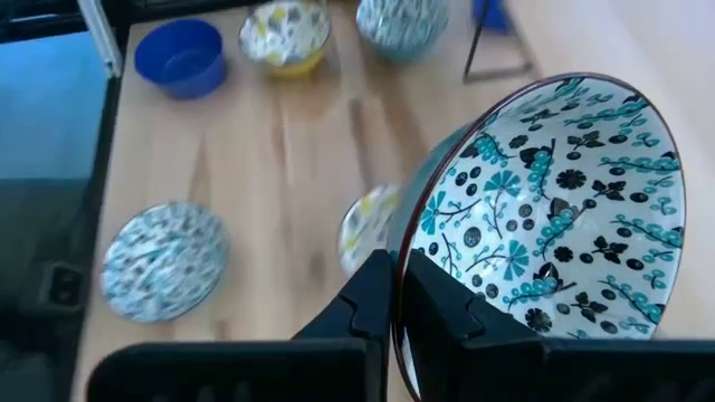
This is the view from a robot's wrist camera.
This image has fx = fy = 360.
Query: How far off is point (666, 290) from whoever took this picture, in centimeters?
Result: Roughly 14.1 cm from the viewpoint.
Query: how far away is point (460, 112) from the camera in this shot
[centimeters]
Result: Point (460, 112) sits about 47.9 cm away.
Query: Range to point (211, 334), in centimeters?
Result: 36.9 cm.
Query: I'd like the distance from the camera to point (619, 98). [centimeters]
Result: The camera is 13.1 cm from point (619, 98).
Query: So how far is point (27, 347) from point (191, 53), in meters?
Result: It's about 0.416 m.
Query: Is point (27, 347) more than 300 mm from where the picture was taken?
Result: Yes.
